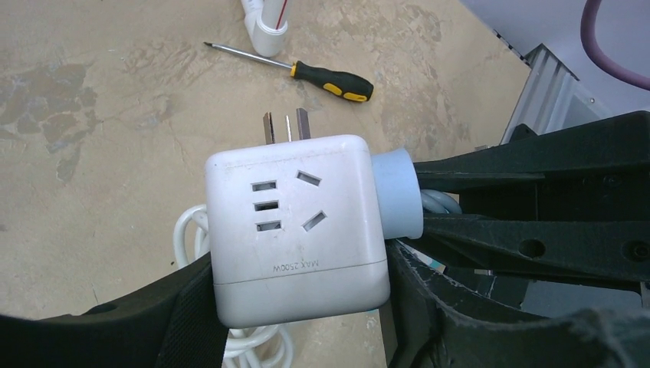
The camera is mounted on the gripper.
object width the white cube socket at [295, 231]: 5.4 cm
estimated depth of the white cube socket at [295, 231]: 10.2 cm
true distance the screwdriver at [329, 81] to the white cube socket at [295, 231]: 31.2 cm
